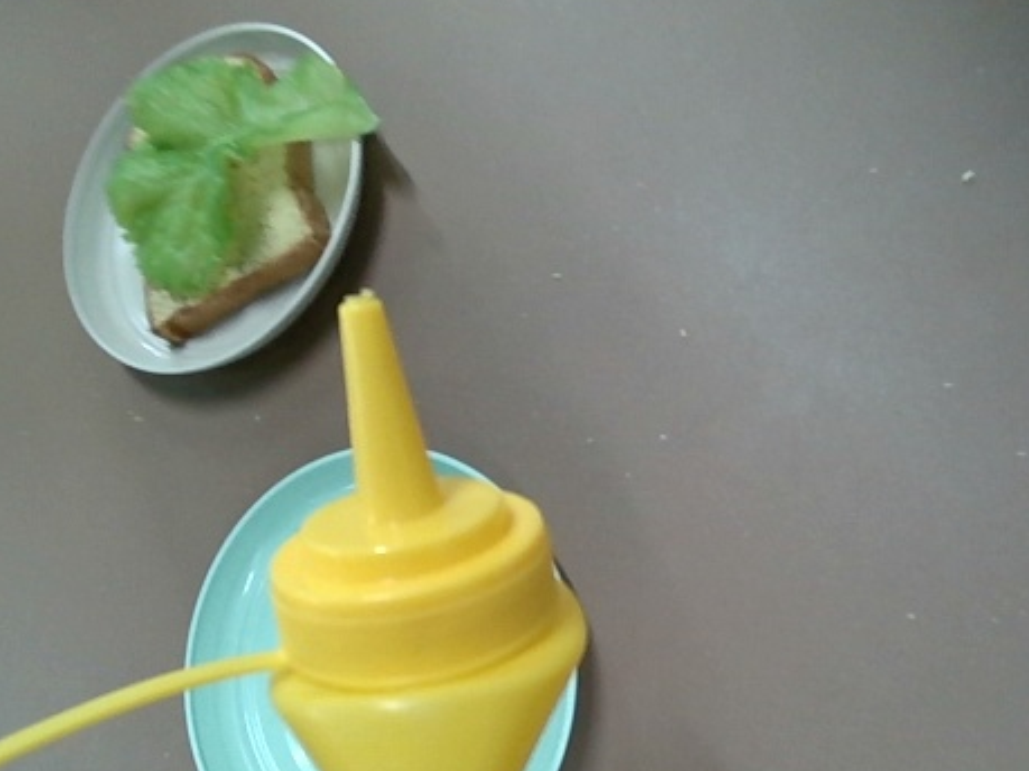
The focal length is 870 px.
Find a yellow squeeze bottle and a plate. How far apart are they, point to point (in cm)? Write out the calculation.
Yellow squeeze bottle: pixel (431, 626), depth ≈ 10.8 cm
Plate: pixel (104, 279), depth ≈ 49.3 cm
Gap across the image ≈ 27.6 cm
Depth gap = 49.3 − 10.8 = 38.5 cm
Straight-line distance = √(gap across the image² + depth gap²) = √(27.6² + 38.5²) = 47.4 cm
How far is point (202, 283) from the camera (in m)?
0.45
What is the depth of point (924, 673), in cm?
31.6
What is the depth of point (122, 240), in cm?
49.8
